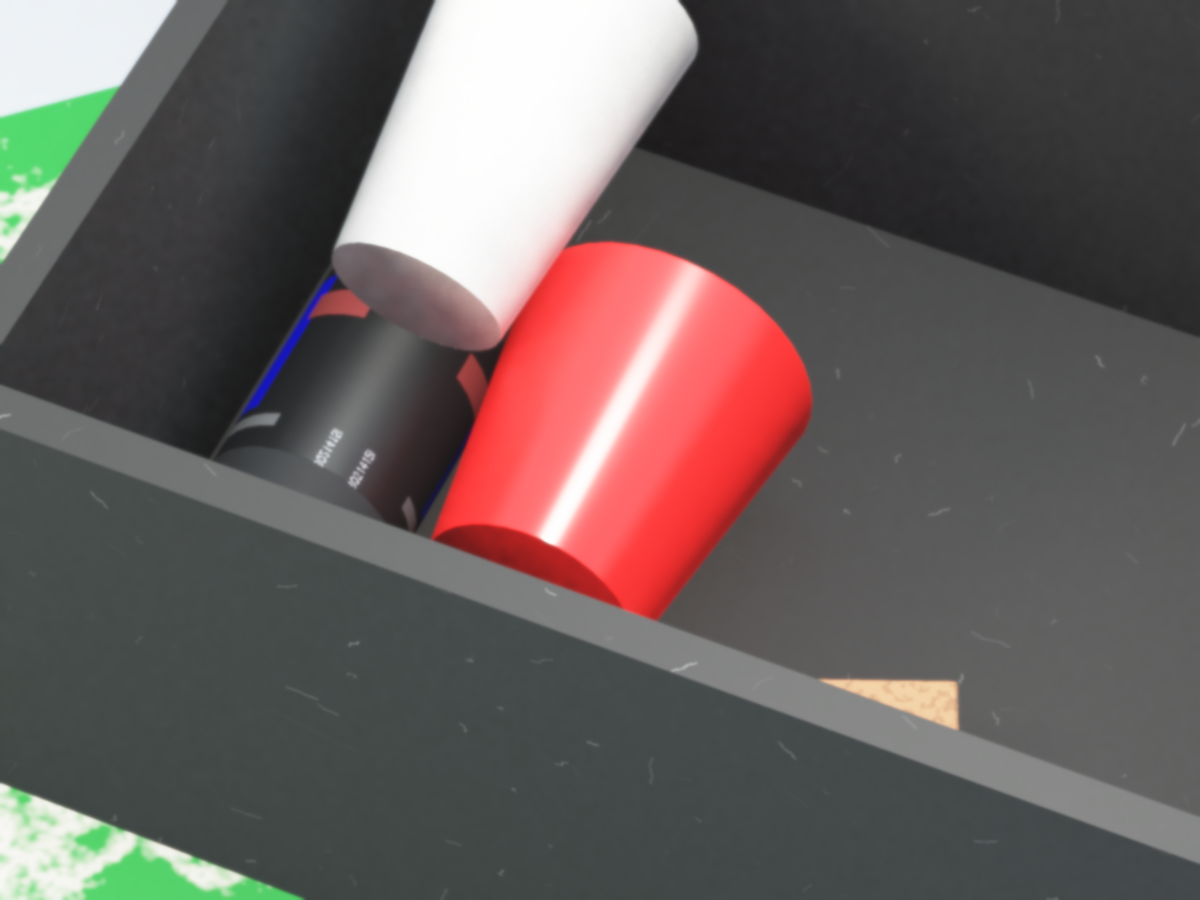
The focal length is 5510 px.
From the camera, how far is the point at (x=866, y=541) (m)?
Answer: 1.60 m
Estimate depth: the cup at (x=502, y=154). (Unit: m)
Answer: 1.53 m
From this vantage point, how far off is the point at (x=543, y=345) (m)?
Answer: 1.54 m
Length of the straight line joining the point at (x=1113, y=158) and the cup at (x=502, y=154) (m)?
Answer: 0.19 m
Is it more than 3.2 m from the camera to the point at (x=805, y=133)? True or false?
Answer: false
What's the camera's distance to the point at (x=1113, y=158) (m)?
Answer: 1.60 m
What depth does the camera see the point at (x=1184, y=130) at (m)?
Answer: 1.58 m
